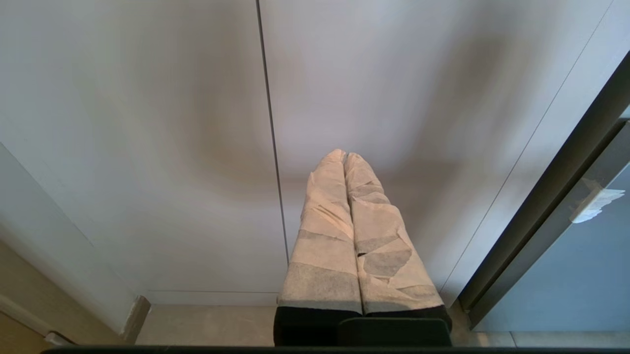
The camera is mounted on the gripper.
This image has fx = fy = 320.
> From where this photo was taken, how far away is the point located at (197, 122)?
505 mm
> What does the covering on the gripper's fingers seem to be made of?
It looks like wrinkled, beige masking tape or a similar papery tape.
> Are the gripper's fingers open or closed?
They are closed, with the two fingers pressed together.
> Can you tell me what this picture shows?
A gripper with two fingers wrapped in pale tape points toward smooth, light grey panels that meet at a thin dark seam, with a tan floor below and a dark frame on the right.
